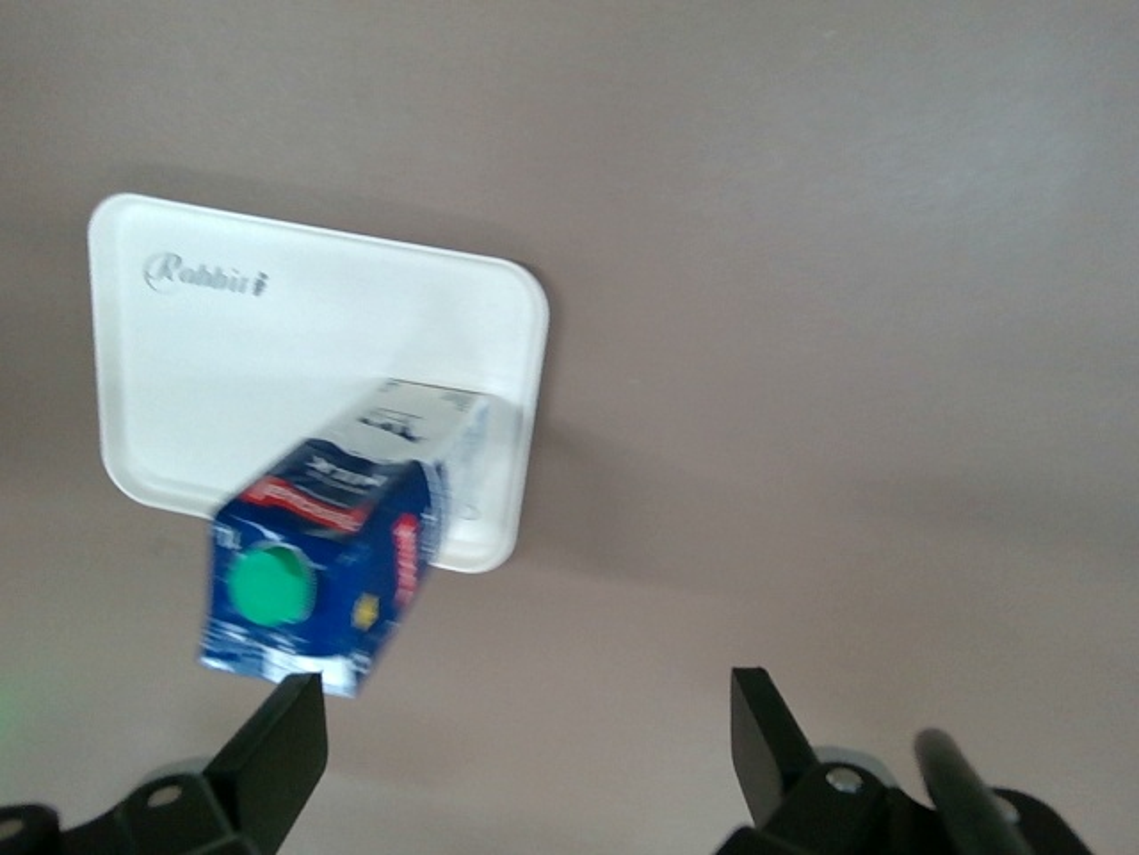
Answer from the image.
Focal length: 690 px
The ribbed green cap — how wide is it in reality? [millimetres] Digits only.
36
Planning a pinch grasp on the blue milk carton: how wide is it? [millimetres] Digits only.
94
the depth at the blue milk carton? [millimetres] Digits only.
281
